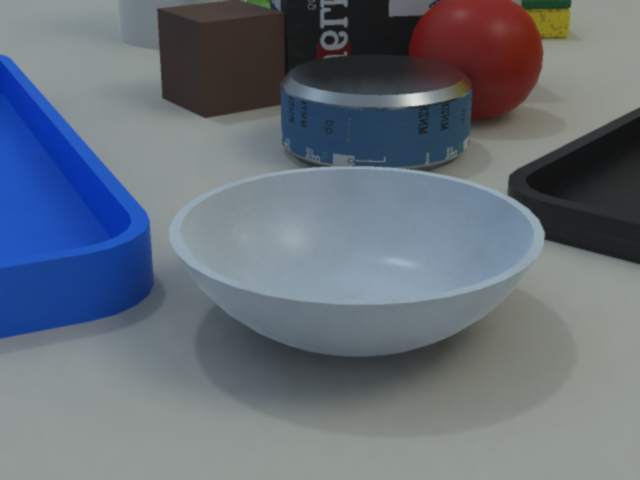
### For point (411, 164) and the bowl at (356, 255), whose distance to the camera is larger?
Looks like point (411, 164).

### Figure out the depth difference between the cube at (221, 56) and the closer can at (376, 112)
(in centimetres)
By about 9.2 centimetres.

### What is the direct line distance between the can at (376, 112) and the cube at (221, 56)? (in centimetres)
~12.3 centimetres

